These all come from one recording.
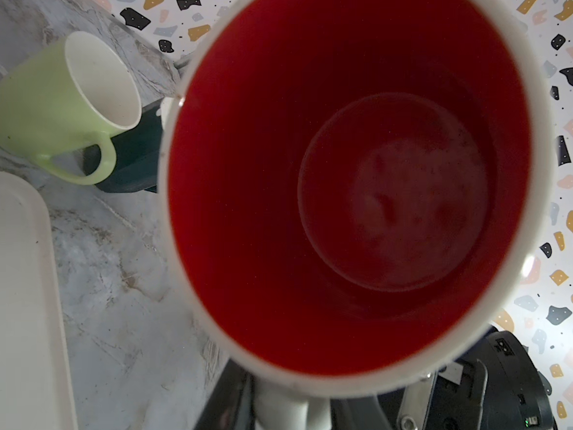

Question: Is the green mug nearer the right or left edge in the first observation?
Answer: left

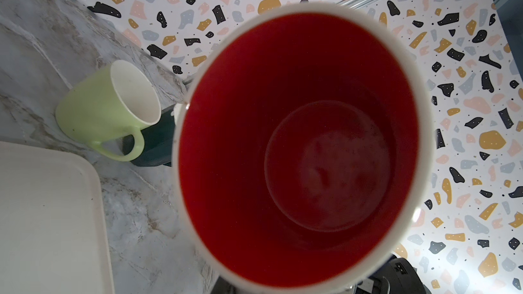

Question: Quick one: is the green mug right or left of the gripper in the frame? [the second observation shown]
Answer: left

